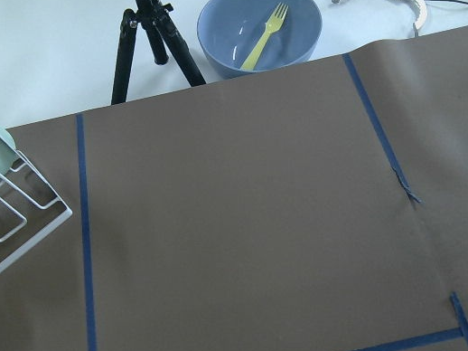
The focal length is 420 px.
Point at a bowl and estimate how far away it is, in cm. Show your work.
Pixel: (233, 17)
Edges: (198, 38), (320, 13)
Size in pixels = √((320 - 198)² + (38 - 13)²) = 125 px
Real size ≈ 19.7 cm
Depth = focal length · real size / size in pixels = 420 · 19.7 / 125 = 66.2 cm
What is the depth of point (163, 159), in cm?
56.7
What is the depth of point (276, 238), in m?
0.506
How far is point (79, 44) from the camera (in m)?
0.812
